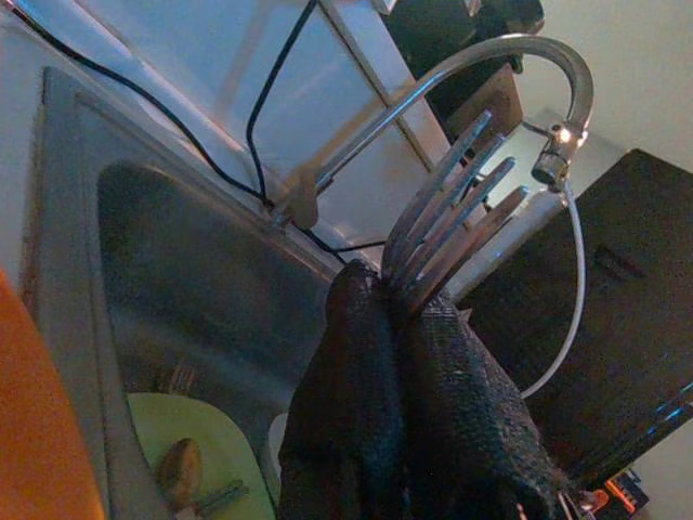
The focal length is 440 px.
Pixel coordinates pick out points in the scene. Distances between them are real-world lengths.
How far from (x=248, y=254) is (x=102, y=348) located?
30.6 cm

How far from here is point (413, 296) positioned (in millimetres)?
77

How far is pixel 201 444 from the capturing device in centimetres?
40.3

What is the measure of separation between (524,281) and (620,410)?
8.11 inches

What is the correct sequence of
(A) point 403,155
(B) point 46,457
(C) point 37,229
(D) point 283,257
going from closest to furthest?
(B) point 46,457 < (C) point 37,229 < (D) point 283,257 < (A) point 403,155

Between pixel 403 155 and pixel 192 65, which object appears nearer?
pixel 192 65

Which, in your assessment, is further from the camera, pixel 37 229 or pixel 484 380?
pixel 37 229

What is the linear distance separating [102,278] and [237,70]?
1.041 feet

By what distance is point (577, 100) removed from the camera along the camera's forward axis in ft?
1.300

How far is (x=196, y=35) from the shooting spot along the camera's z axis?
401 mm

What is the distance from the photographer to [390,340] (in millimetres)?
71

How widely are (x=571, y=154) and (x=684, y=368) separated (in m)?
0.348

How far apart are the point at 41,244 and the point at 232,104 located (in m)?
0.324

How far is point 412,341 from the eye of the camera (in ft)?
0.229

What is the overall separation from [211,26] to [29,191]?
275 millimetres

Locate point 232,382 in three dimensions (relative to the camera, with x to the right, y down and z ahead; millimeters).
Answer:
(-135, 136, 520)

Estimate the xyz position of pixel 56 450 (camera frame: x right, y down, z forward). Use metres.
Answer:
(-0.073, 0.046, 0.111)

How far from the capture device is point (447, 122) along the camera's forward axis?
64.5 centimetres

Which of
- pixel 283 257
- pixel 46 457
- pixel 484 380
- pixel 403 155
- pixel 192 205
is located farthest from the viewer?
pixel 403 155

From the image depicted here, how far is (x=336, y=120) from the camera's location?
526mm

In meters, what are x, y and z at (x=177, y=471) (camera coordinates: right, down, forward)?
(-0.136, 0.163, 0.353)

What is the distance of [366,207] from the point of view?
2.107ft

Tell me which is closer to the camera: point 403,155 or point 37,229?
point 37,229
